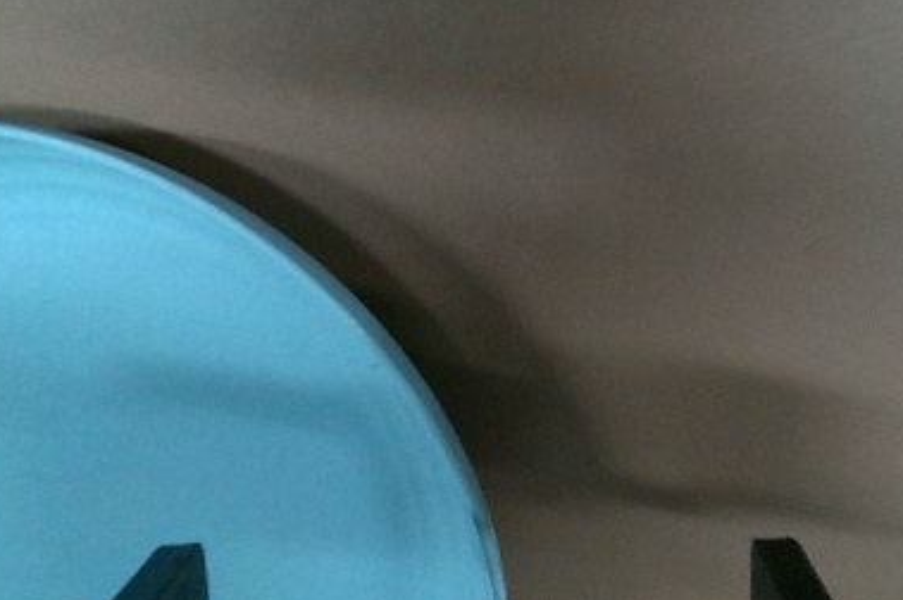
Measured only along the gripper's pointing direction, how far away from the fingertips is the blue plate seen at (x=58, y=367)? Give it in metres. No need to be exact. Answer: 0.04 m
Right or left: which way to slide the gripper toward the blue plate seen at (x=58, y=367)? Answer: Left
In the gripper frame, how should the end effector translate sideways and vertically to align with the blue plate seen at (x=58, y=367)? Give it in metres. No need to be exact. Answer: Left: 0.10 m and up: 0.02 m
